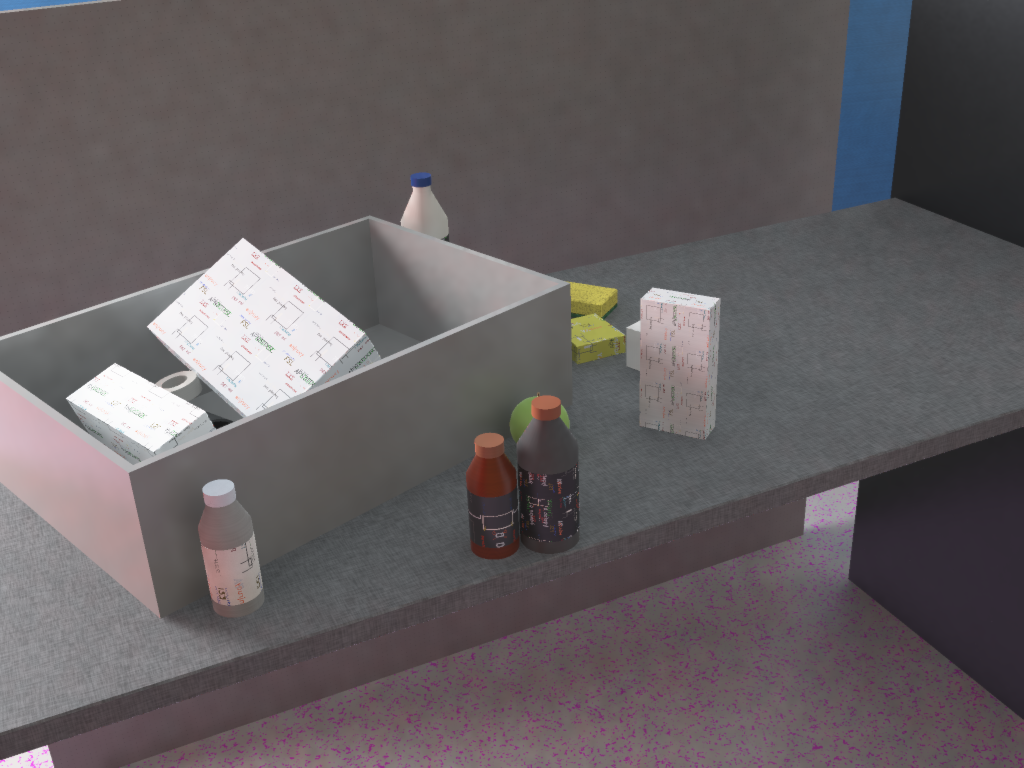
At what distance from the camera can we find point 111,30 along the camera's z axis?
1.69 metres

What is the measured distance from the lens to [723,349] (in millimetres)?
1667

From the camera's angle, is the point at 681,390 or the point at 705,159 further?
the point at 705,159

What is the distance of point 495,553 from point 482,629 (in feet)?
4.18

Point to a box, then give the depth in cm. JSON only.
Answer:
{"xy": [595, 339], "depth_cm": 164.9}

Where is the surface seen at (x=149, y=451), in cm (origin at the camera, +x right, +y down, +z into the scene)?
(-37.3, 6.9, 121.6)

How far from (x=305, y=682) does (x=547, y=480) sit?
4.244ft

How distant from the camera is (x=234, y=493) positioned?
3.723 feet

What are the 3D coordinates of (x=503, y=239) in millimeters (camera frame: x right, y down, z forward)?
(-15, -258, 2112)

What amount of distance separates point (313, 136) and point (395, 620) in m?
0.97

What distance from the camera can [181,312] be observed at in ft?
4.73

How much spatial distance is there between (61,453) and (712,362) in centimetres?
73.7

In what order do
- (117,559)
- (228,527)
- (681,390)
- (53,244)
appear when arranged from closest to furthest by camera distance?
(228,527), (117,559), (681,390), (53,244)

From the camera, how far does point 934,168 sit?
2.11m

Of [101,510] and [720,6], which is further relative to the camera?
[720,6]

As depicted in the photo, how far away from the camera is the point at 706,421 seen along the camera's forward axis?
1.44 m

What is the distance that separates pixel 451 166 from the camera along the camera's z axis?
6.596ft

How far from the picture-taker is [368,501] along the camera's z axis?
133.1cm
